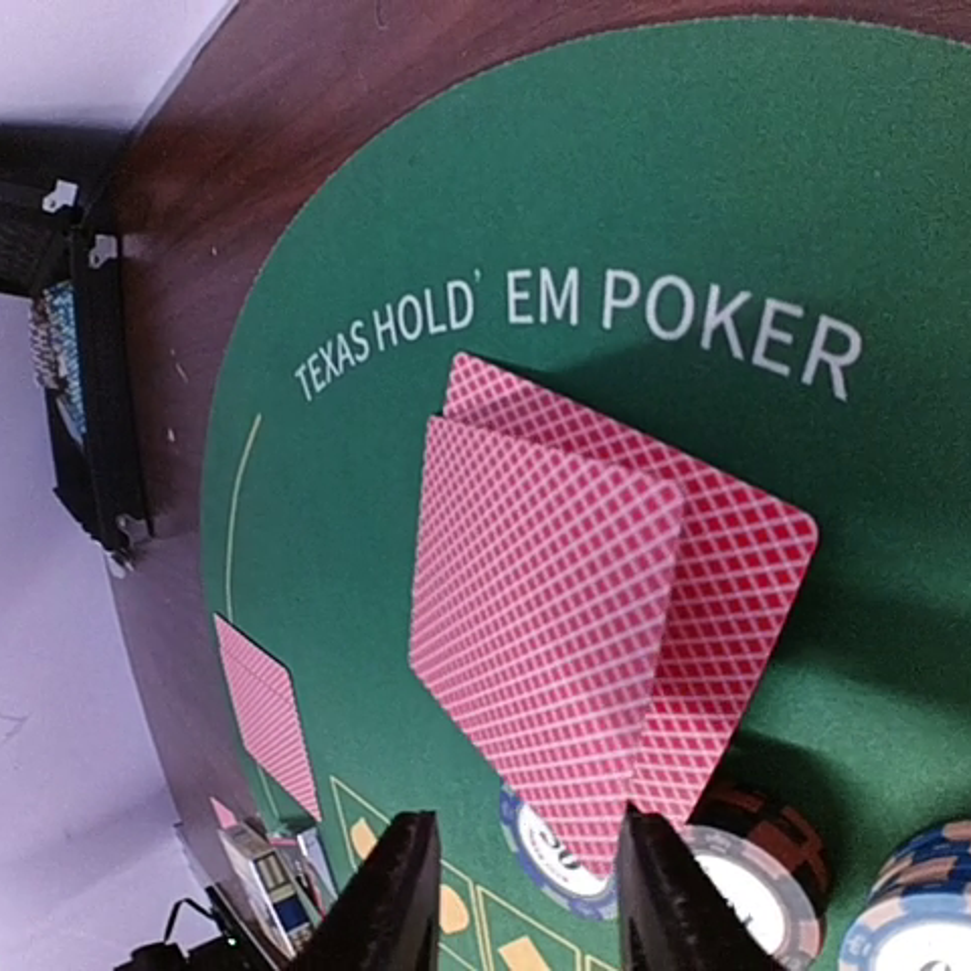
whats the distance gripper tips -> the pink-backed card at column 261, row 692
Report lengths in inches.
9.2 inches.
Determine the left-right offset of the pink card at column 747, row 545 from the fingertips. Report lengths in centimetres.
Probably 3.3 centimetres right.
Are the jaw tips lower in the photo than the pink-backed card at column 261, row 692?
Yes.
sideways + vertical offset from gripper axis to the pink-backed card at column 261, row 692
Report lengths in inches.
You'd move 4.7 inches left and 4.6 inches down.
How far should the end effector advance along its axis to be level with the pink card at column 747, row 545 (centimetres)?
Close to 2.6 centimetres.
